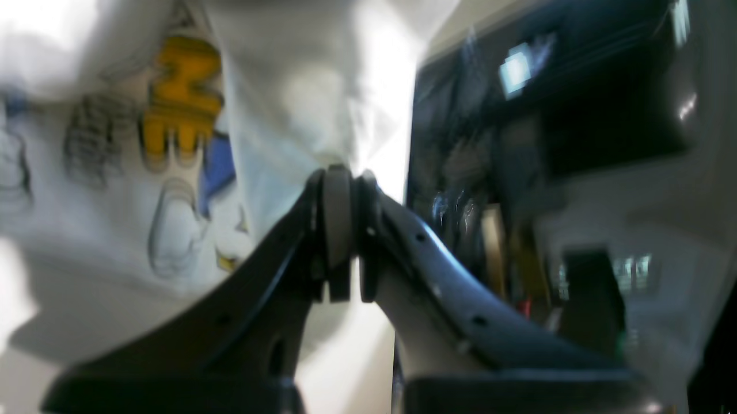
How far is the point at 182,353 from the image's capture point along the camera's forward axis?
0.163 ft

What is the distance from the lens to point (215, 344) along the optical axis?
0.05 meters

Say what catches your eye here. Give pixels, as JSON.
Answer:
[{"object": "t-shirt", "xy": [288, 96]}]

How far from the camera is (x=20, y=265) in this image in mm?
173

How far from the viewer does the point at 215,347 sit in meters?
0.05
